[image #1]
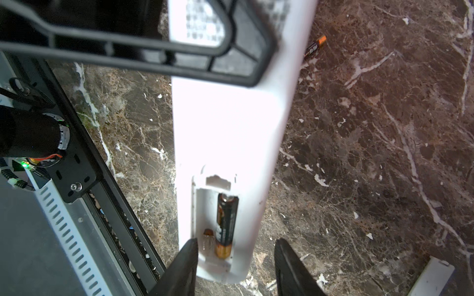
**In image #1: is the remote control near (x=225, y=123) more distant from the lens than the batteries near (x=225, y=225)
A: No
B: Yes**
A

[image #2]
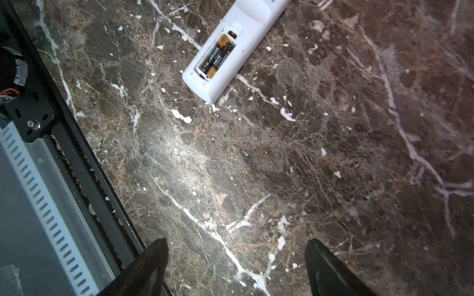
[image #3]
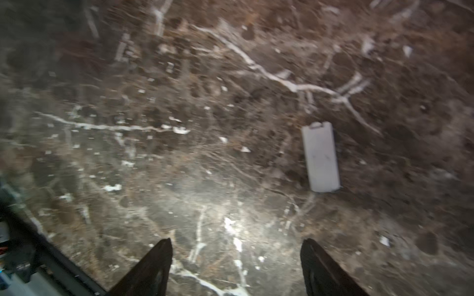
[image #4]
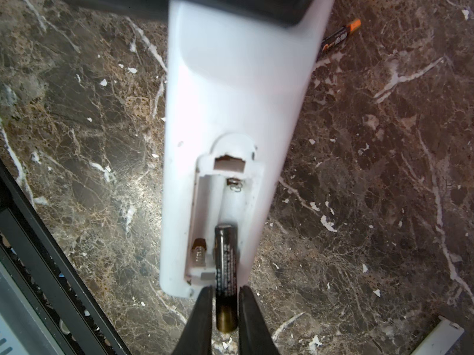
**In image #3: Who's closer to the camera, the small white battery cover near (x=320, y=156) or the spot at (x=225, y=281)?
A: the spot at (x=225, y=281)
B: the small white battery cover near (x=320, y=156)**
B

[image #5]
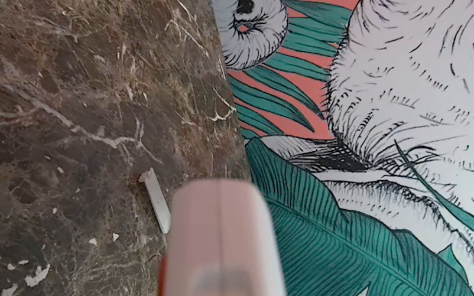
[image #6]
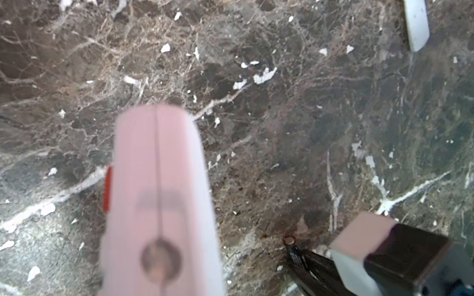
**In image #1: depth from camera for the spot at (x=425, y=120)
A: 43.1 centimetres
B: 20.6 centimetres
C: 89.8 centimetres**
B

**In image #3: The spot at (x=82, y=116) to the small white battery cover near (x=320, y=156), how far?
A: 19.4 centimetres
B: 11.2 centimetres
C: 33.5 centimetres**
C

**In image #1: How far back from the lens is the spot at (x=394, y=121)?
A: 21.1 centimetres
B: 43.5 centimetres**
A

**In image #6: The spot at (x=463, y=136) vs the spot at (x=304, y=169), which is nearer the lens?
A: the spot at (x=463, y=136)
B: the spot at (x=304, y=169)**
B

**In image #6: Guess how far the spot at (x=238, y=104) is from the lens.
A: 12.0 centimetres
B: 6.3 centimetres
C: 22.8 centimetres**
C

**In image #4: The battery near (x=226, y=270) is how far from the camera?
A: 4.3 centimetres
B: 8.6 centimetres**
B

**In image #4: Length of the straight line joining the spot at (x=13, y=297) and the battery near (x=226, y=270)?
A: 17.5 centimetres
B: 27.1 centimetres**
B

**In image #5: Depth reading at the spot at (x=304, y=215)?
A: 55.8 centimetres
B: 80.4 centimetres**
B

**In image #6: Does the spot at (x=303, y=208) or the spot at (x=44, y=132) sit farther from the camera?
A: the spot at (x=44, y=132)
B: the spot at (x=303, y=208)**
B

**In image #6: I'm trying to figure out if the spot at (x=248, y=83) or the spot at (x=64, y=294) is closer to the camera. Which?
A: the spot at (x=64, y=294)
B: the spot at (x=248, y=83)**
A

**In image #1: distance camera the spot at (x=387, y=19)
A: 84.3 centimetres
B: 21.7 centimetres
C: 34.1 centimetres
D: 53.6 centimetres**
B

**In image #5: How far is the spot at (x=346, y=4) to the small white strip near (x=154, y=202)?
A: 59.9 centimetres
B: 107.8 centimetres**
A

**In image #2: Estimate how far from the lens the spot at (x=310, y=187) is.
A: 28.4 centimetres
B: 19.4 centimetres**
B

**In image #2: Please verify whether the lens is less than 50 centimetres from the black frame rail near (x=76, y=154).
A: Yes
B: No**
A

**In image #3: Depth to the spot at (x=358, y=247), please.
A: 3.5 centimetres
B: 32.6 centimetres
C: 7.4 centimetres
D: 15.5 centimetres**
D

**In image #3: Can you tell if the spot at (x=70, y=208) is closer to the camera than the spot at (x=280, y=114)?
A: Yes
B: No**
B

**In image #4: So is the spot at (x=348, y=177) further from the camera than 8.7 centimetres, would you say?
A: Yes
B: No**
A

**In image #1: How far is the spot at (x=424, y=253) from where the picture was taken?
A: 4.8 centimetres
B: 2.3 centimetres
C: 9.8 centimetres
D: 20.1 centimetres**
D

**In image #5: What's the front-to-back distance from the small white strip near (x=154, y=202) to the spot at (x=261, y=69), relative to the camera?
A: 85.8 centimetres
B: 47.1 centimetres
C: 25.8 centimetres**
B

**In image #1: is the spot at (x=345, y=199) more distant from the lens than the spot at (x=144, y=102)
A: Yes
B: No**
B

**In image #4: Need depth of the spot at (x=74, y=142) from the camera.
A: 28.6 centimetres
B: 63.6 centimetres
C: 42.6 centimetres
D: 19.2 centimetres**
D

